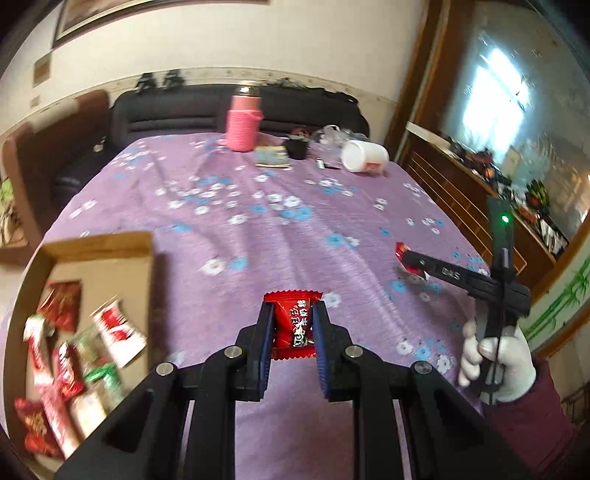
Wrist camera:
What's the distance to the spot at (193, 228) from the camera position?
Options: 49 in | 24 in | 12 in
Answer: 12 in
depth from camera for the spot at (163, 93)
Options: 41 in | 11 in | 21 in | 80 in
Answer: 41 in
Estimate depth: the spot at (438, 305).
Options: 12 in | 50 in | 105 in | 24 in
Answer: 12 in
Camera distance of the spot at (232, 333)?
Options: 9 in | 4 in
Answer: 9 in
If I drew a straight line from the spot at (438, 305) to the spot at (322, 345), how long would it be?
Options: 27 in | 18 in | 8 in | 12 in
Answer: 12 in
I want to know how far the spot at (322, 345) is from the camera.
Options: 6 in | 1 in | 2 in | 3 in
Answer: 3 in
